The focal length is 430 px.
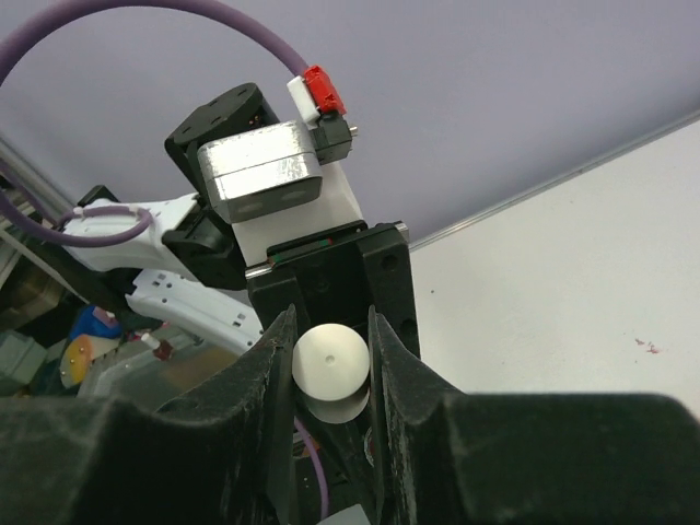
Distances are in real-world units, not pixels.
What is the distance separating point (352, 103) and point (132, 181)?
34.4 centimetres

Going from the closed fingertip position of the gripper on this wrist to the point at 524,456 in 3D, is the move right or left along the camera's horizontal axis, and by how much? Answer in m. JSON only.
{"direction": "right", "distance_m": 0.019}

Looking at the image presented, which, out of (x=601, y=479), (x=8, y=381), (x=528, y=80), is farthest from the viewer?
(x=8, y=381)

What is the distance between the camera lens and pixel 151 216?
366 mm

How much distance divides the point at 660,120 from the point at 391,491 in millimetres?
899

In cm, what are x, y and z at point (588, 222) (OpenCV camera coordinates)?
(34.5, -6.2, 62.3)

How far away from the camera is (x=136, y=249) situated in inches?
14.94

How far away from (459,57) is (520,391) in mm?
456

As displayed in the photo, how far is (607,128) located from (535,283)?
0.344m

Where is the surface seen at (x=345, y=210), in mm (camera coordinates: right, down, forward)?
(-4, -25, 201)

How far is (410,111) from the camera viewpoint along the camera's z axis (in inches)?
25.30

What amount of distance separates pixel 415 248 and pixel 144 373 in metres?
0.560

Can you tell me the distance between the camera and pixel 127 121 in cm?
57.8

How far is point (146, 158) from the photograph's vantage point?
2.016 ft

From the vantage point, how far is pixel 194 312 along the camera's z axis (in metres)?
0.483

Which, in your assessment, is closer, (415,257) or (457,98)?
(457,98)

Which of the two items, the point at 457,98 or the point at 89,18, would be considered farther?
the point at 457,98

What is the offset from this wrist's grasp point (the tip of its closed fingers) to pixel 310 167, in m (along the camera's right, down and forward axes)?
(-0.010, -0.055, 0.008)

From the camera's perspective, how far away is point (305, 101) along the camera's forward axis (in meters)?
0.167

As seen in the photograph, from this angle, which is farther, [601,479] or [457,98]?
[457,98]

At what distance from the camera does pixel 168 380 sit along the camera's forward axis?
2.528ft

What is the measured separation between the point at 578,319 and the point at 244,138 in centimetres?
50.4

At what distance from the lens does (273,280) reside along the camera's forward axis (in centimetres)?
18.3

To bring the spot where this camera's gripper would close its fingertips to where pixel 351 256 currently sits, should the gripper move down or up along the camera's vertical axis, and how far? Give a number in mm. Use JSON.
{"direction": "up", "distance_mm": 23}

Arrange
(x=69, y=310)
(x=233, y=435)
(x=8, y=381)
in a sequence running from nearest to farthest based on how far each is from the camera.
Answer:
1. (x=233, y=435)
2. (x=8, y=381)
3. (x=69, y=310)

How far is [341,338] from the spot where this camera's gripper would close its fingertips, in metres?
0.022

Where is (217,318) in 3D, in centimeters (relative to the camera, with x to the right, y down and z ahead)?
(-15.4, 6.1, 48.5)
